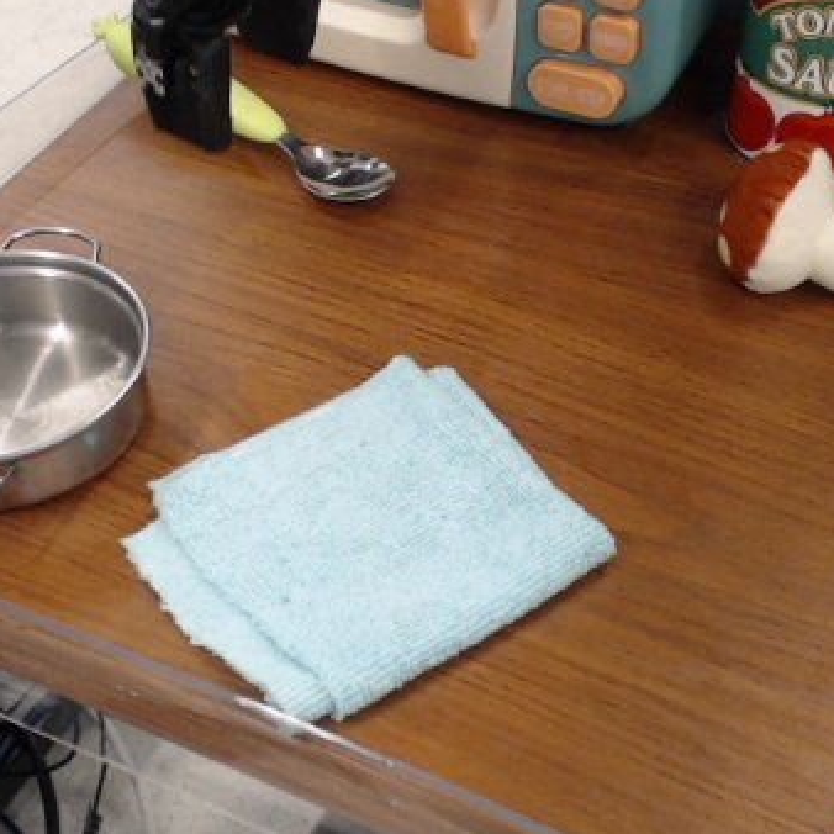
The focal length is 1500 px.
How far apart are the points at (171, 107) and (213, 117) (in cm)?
1.9
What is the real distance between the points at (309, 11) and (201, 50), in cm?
7.4
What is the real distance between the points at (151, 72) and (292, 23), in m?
0.082
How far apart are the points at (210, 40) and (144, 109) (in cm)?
4.2
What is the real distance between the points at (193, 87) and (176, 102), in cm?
2.4
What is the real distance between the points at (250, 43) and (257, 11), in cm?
1.5
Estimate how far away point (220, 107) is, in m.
0.485
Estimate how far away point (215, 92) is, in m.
0.475
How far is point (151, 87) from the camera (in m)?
0.462
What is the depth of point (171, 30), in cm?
45.6
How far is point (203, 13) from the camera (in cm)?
47.4
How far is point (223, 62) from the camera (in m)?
0.471
